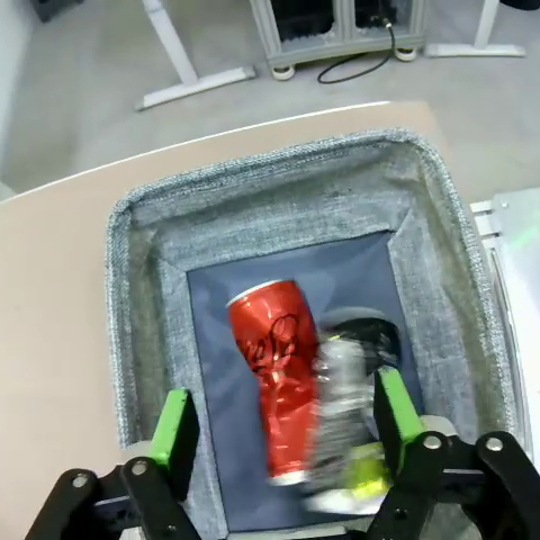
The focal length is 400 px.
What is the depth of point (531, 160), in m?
1.047
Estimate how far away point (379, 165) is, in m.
0.239
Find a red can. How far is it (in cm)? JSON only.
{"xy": [271, 320], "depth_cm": 23.5}
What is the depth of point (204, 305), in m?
0.298
